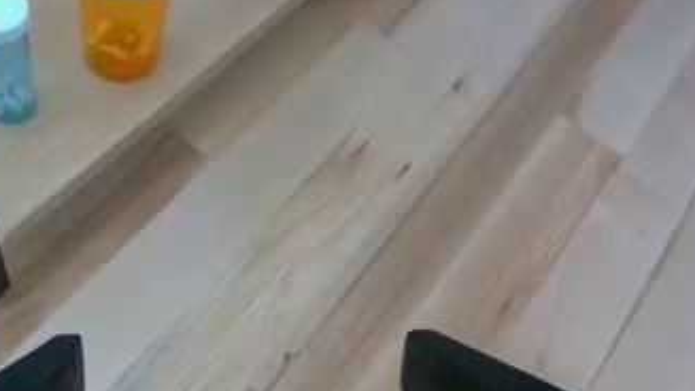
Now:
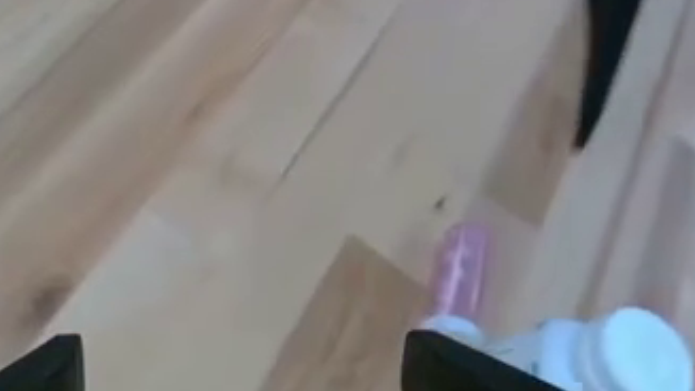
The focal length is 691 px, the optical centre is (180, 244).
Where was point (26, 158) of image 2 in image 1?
[352, 358]
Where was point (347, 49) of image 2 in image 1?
[650, 237]
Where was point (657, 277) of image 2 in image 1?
out of view
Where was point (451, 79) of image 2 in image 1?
out of view
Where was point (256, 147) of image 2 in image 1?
[566, 347]
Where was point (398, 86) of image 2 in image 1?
out of view
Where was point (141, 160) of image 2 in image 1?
hidden
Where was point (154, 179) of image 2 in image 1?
hidden
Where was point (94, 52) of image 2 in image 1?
[405, 247]
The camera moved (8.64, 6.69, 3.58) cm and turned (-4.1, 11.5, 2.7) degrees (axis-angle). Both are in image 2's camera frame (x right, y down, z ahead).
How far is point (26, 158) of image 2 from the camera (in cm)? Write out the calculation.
In image 1: (352, 358)
Lens distortion: small
With the camera's turn undone = (352, 358) rotated by (4.1, -11.5, -2.7) degrees = (213, 300)
Disparity in x = 213 − 26 = 187 px
Pixels from centre = 213 − 180 = 33 px
Depth = (focal length × move right − pixels from centre × move ahead) / disparity = (691 × 8.64 − 33 × 3.58) / 187 = (5970.24 − 118.14) / 187 = 5852.1 / 187 = 31.3 cm
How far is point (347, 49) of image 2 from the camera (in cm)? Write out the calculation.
In image 1: (650, 237)
Lens distortion: small
With the camera's turn undone = (650, 237) rotated by (4.1, -11.5, -2.7) degrees = (469, 174)
Disparity in y = 174 − 49 = 125 px
Pixels from centre = 174 − 244 = -70 px
Depth = (focal length × move down − pixels from centre × move ahead) / disparity = (691 × 6.69 − (-70) × 3.58) / 125 = (4622.79 − (-250.6)) / 125 = 4873.39 / 125 = 39.0 cm
